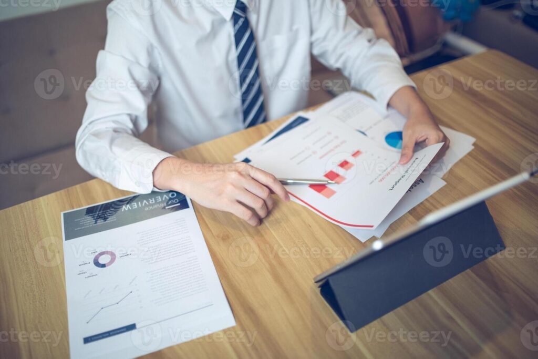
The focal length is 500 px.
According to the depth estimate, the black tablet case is 0.596 m from the camera.
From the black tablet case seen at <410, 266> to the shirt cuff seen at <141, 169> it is 0.388 m.
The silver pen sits 0.710 m from the camera.
